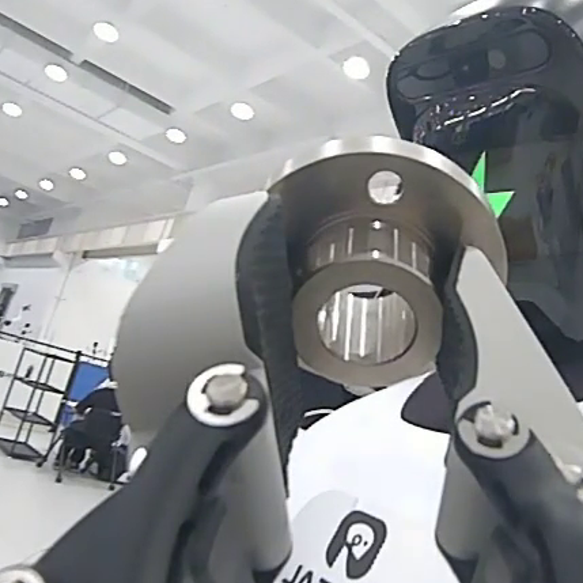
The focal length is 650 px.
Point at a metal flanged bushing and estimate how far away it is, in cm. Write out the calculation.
Location: (377, 215)
Edge pixels: (374, 138), (412, 377)
Apparent size = sqrt((412 - 374)^2 + (377 - 138)^2) = 242 px
Physical size ≈ 5.0 cm
Distance = focal length * physical size / apparent size = 650 * 5.0 / 242 = 13.4 cm
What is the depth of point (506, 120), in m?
0.381
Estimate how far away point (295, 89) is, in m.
6.425
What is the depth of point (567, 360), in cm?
39.7
